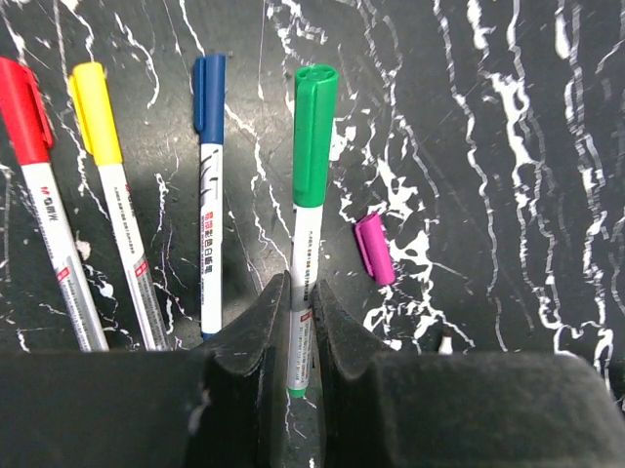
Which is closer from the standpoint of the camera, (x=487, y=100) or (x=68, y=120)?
(x=68, y=120)

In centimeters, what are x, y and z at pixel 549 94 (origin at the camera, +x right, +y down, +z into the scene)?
(16.4, -9.6, 25.5)

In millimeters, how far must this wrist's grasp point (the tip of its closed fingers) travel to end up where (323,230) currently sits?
69

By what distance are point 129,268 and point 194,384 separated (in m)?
0.148

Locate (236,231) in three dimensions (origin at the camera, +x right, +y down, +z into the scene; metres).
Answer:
(-0.035, -0.003, 0.197)

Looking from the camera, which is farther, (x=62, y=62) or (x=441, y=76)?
(x=441, y=76)

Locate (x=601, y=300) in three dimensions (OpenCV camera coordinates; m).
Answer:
(0.237, 0.052, 0.304)

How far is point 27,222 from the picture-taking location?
0.542 feet

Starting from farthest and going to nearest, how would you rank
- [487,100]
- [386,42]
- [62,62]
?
[487,100] > [386,42] > [62,62]

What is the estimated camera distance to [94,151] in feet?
0.533

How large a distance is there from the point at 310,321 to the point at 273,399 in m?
0.063

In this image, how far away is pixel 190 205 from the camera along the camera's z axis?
187 millimetres

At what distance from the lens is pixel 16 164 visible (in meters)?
0.161

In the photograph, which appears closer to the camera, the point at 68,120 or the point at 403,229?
the point at 68,120

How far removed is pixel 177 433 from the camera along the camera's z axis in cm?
3.7

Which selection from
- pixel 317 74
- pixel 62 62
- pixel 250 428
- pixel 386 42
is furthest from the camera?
pixel 386 42

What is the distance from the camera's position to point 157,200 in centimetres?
18.2

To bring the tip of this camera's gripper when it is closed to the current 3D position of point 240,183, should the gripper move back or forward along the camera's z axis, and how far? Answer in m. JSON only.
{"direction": "forward", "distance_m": 0.045}

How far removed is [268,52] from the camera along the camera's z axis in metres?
0.190

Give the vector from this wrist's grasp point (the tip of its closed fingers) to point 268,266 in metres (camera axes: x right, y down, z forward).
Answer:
(-0.018, -0.003, 0.056)

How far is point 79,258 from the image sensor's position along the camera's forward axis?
0.557 feet

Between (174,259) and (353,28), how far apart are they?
15.2 cm

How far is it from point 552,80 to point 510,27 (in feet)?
0.160

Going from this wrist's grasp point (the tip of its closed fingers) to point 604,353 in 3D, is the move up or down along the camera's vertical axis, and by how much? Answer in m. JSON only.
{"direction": "down", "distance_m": 0.078}

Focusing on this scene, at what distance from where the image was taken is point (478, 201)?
247 mm

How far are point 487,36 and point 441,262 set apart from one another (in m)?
0.142

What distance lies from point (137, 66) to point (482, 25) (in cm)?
20.0
